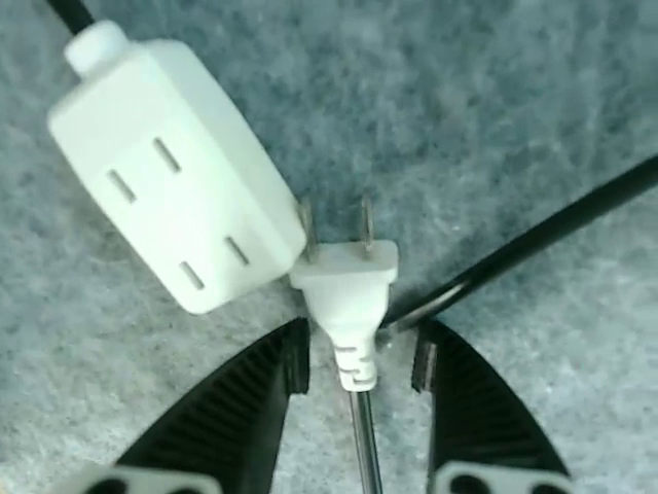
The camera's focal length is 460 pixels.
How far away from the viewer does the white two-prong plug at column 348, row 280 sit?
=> 9.8 cm
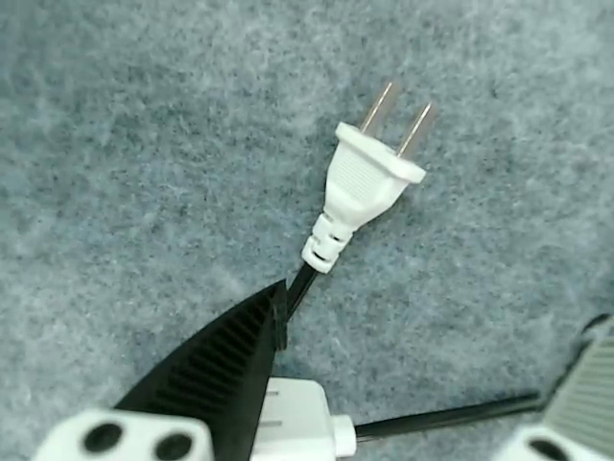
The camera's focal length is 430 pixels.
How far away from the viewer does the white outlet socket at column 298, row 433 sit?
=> 11.6 cm
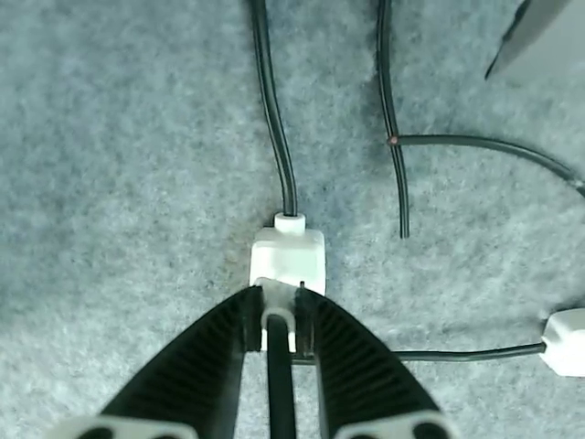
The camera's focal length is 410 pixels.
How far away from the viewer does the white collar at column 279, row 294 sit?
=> 13.1 cm
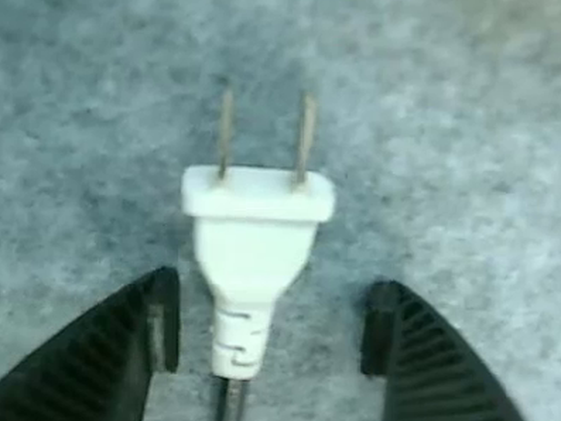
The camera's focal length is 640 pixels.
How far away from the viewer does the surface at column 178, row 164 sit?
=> 9.3 cm
